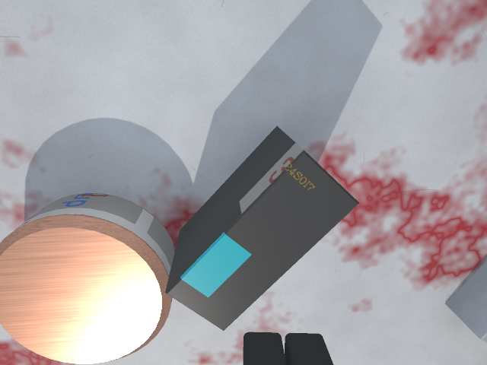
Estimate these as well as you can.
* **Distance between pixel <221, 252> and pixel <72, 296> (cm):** 8.0
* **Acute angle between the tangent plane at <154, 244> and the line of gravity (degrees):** 0
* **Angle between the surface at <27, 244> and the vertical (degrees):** 90
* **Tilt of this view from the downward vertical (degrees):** 20
